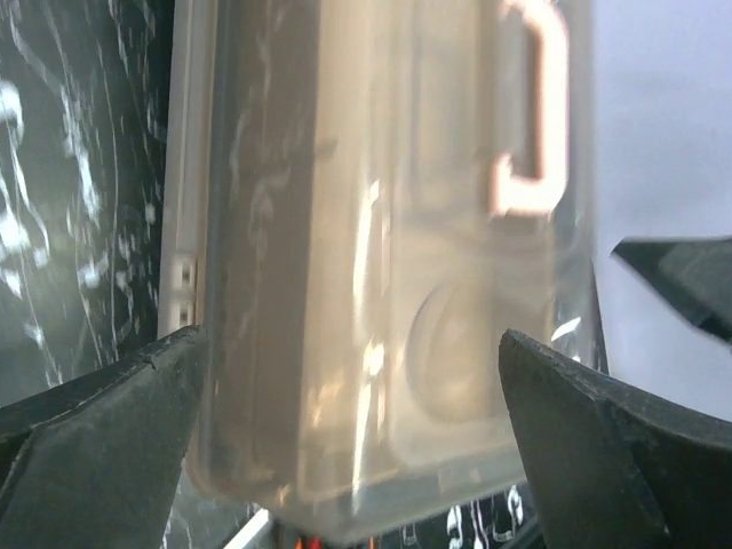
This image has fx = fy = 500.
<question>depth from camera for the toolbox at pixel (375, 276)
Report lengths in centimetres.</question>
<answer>19.8 cm.</answer>
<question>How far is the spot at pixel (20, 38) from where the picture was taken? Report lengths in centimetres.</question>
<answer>29.2 cm.</answer>
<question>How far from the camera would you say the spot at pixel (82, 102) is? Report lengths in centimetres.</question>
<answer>31.3 cm.</answer>
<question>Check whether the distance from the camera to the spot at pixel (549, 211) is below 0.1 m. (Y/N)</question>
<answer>N.</answer>
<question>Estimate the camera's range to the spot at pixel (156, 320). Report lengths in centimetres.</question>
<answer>33.7 cm.</answer>
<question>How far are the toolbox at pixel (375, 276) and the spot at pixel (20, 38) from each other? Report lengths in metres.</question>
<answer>0.272 m.</answer>
